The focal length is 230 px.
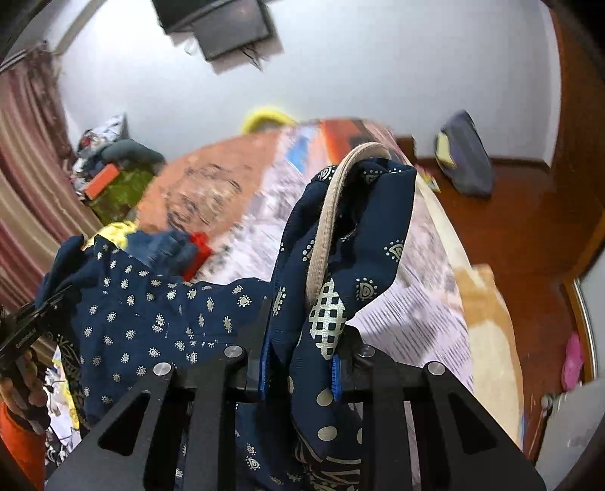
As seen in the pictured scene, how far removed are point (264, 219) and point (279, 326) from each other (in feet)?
1.214

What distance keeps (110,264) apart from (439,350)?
0.390 metres

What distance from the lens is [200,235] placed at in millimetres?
547

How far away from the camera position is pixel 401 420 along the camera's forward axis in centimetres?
4.5

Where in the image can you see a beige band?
(329, 223)

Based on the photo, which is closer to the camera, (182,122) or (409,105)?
(409,105)

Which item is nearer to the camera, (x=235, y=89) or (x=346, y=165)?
(x=346, y=165)

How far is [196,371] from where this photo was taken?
0.069 m

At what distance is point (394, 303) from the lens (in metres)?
0.259

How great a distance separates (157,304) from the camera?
208 mm

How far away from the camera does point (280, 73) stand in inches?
39.38

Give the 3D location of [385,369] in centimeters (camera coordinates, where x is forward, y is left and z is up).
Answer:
(6.8, -3.1, -4.0)

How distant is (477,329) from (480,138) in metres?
1.497

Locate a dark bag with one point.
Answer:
[465, 159]

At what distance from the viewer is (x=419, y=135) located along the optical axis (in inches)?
44.72

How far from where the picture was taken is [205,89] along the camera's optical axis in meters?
1.087

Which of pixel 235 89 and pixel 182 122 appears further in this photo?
pixel 182 122

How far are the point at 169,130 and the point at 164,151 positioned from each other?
189 millimetres

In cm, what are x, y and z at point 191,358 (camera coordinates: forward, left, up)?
(17.3, 8.9, -9.4)
